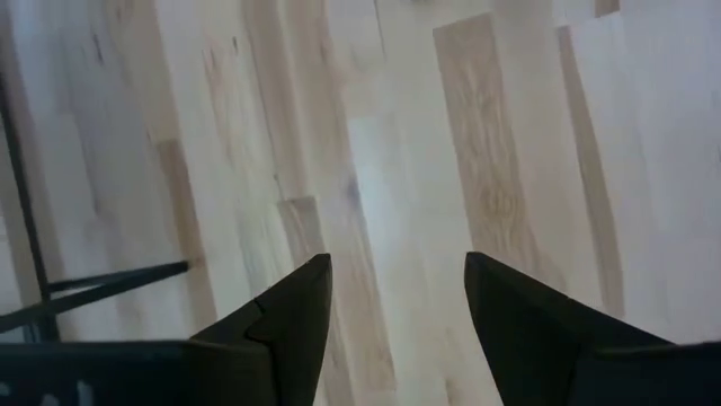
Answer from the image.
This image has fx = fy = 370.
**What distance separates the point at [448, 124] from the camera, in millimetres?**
Estimated at 304 millimetres.

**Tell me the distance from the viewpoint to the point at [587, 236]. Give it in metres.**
I'd estimate 0.285 metres.

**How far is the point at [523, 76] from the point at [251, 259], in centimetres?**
I get 29.3 centimetres.

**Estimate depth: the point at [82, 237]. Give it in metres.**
0.414 metres from the camera.

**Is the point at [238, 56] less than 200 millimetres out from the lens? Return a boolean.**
false

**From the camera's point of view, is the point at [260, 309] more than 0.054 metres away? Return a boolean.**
true

